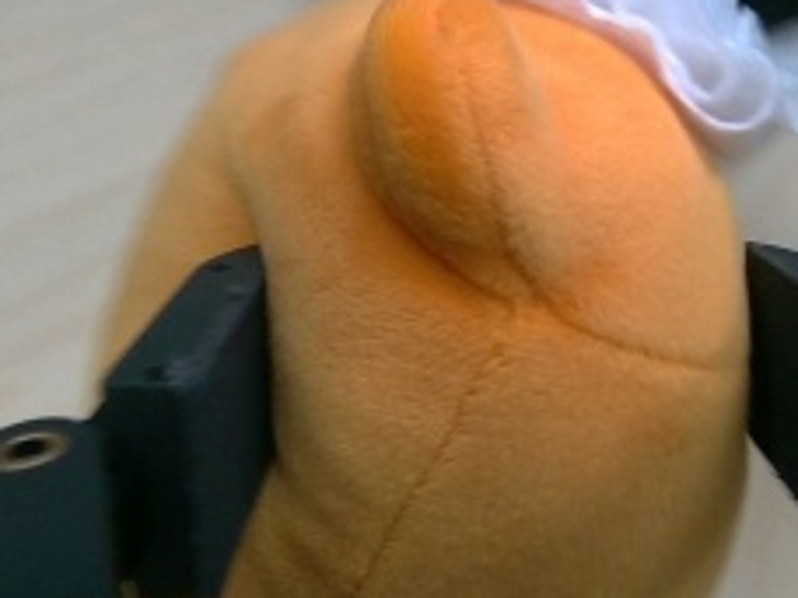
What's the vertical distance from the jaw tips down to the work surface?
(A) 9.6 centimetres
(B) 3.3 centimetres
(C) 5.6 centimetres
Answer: (A) 9.6 centimetres
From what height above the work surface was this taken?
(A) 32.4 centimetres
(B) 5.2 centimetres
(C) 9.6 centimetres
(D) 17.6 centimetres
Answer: (D) 17.6 centimetres
